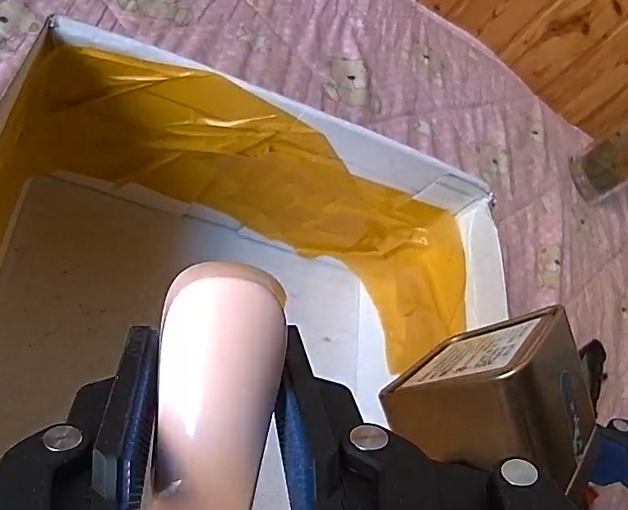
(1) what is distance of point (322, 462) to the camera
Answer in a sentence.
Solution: It's roughly 79 millimetres from the lens.
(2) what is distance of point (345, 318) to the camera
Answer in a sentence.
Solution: It's roughly 324 millimetres from the lens.
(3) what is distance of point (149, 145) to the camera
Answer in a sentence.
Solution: It's roughly 223 millimetres from the lens.
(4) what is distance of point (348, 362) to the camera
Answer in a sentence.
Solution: It's roughly 314 millimetres from the lens.
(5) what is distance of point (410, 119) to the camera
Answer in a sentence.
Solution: It's roughly 441 millimetres from the lens.
